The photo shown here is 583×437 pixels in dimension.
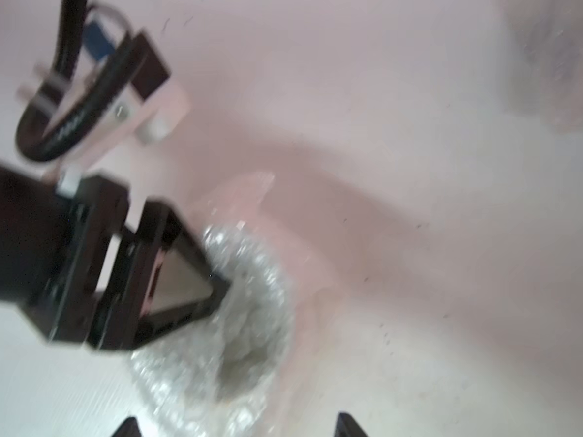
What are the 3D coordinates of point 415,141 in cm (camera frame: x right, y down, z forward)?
(9.8, -5.7, 29.5)

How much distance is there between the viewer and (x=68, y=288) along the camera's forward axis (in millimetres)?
117

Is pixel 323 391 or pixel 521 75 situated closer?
pixel 323 391

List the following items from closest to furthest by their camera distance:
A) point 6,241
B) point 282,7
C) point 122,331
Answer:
point 6,241 → point 122,331 → point 282,7

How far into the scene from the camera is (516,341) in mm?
240

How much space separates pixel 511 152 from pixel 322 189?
0.142 metres

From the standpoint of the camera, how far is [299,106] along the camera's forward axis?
0.319 m

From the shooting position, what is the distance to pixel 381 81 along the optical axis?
1.041 feet

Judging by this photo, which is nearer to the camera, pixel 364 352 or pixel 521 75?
pixel 364 352

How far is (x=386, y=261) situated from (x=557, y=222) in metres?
0.117

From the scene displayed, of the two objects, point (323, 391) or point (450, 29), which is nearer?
point (323, 391)

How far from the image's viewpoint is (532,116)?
0.291 meters

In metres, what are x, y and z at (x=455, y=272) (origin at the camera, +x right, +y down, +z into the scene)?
(0.116, 0.038, 0.258)

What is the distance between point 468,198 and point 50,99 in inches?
10.85

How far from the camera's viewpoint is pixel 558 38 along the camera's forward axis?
31.1 cm

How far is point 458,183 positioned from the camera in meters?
0.279

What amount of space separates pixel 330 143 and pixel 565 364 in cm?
21.6

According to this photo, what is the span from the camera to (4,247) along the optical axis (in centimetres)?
11.2

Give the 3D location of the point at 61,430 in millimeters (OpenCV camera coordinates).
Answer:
(-196, 169, 244)

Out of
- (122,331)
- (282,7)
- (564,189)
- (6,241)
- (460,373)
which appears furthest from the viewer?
(282,7)

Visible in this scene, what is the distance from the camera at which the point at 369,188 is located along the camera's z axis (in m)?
0.285

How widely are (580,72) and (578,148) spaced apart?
0.061 m

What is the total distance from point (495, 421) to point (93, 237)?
260mm
